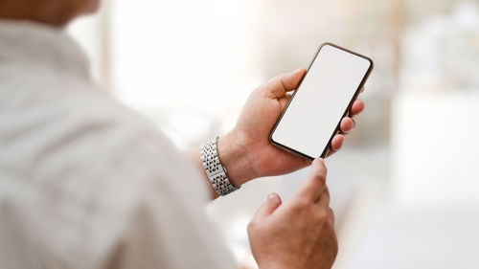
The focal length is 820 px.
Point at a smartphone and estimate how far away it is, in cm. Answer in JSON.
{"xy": [321, 101], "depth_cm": 104.7}
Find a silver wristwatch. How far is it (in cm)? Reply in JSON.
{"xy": [216, 168], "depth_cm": 106.5}
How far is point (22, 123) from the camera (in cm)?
65.7
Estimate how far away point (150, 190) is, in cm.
66.1
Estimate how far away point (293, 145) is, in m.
1.051
